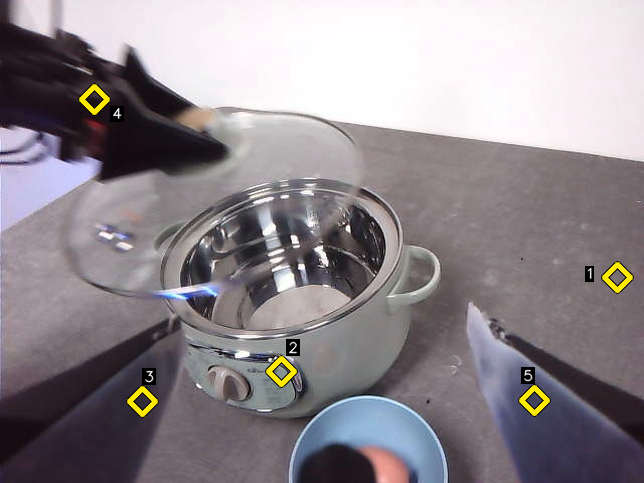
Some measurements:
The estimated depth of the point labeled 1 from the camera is 52.4 cm.
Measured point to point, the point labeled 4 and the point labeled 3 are 28.3 cm apart.
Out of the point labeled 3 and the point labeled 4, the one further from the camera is the point labeled 4.
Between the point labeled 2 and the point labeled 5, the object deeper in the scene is the point labeled 2.
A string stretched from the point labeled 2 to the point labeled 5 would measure 30.7 cm.
